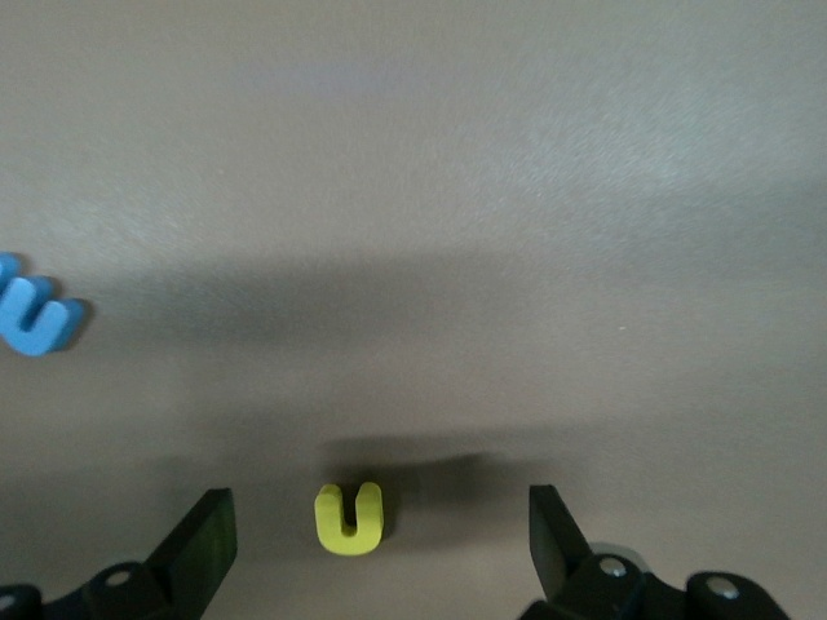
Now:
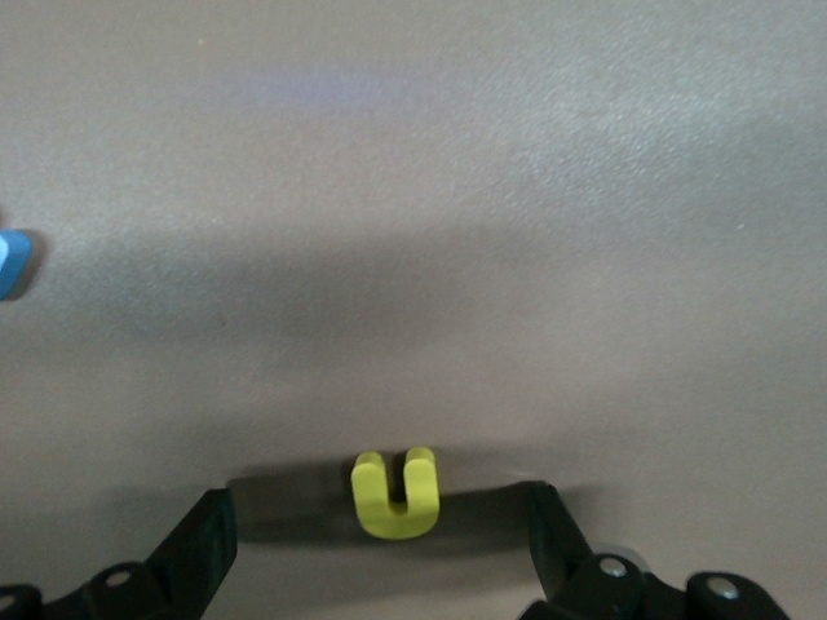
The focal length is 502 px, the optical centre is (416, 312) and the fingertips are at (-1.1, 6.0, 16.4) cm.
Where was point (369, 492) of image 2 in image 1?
[326, 516]
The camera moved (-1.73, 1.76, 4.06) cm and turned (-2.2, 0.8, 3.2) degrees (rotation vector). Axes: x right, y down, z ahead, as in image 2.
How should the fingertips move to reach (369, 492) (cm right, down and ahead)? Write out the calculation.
Match in image 1: (326, 516)
Lens distortion: small
Without the rotation = (326, 516) rotated by (2.2, -0.8, -3.2) degrees = (331, 499)
Shift in x = 331 − 369 = -38 px
Pixels from centre = 331 − 416 = -85 px
Depth = (focal length × move right − pixels from centre × move ahead) / shift = (502 × (-1.73) − (-85) × 4.06) / (-38) = (-868.46 − (-345.1)) / (-38) = -523.36 / (-38) = 13.8 cm
Right of the camera = (x − centre x) × depth / focal length = (369 − 416) × 13.8 / 502 = -1.3 cm
Down from the camera = (y − centre y) × depth / focal length = (492 − 312) × 13.8 / 502 = 4.9 cm
From the fingertips = (right, down, depth) − fingertips = (-1.3, 4.9, 13.8) − (-1.1, 6.0, 16.4) = (-0.2, -1.1, -2.6) cm
Is that point where the fingertips would close? maybe
